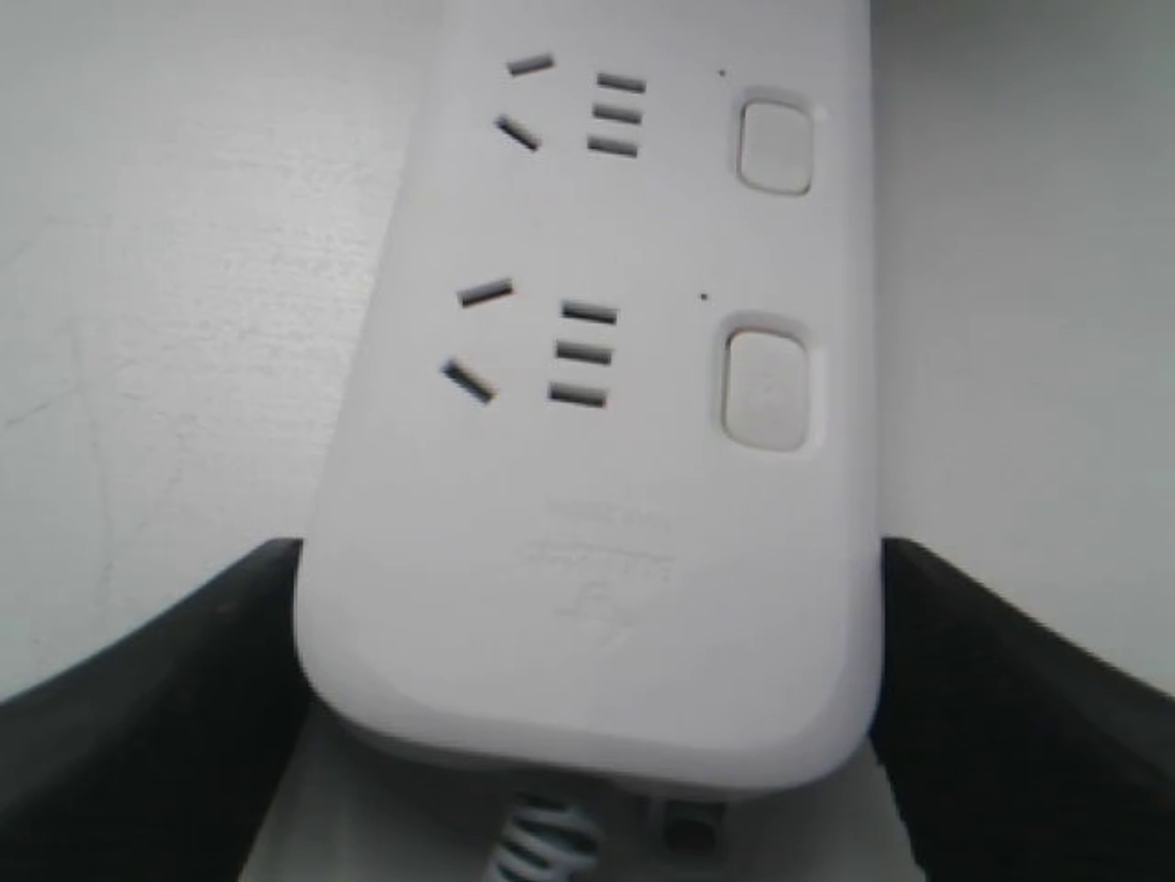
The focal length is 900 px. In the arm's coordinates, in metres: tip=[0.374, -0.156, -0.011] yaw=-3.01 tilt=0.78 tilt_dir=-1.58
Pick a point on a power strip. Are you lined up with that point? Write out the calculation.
Power strip: at (593, 550)
Where the gripper would land if lowered vertically: (596, 641)
Gap right in the picture ≈ -0.003 m
Gap up in the picture ≈ 0.008 m
Picture right, in the arm's axes = (cos(yaw), sin(yaw)) = (cos(-3.01), sin(-3.01)) = (-0.991, -0.131)
Picture up, in the arm's axes = (-sin(yaw), cos(yaw)) = (0.131, -0.991)
Move = gap right × picture right + gap up × picture up = -0.003 × (-0.991, -0.131) + 0.008 × (0.131, -0.991) = (0.004, -0.008) m
New position = tip + move = (0.374, -0.156) + (0.004, -0.008) = (0.378, -0.164) m
Distance to move = √(0.004² + (-0.008)²) = 0.009 m
Lined up (within 0.02 m)? 0.009 < 0.02, so yes
